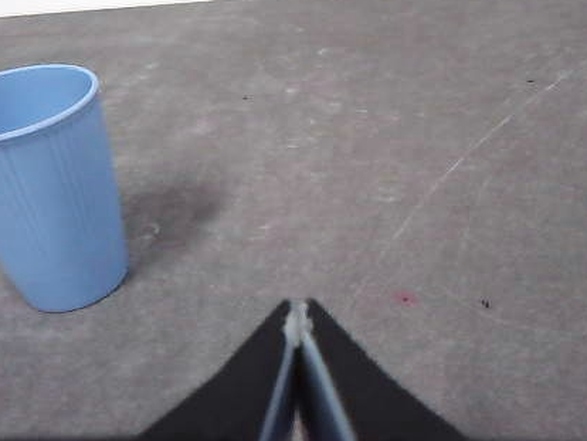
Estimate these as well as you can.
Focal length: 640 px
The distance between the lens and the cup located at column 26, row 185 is 252 mm.
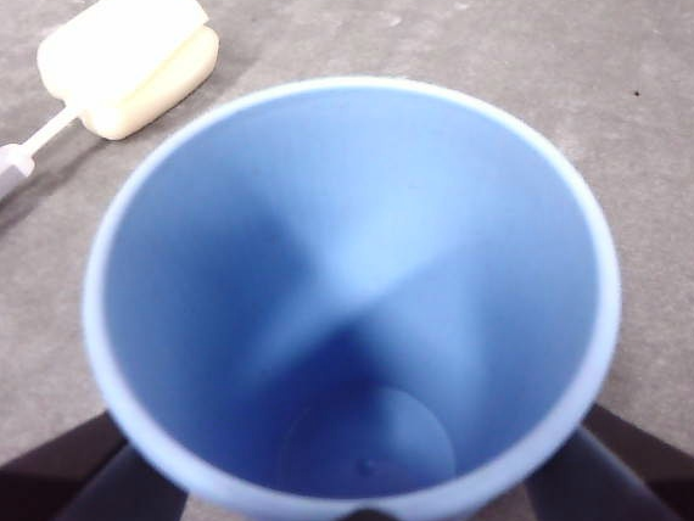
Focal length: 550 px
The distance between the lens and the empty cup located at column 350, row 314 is 150 mm.
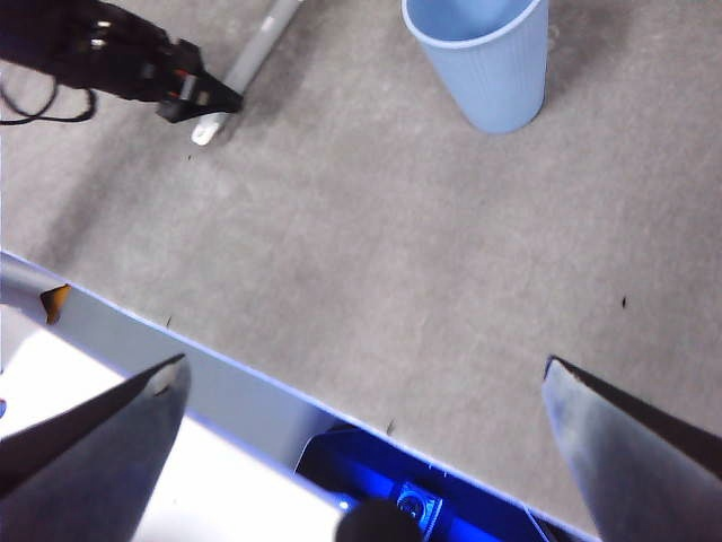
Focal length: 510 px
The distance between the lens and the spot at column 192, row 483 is 381 mm.
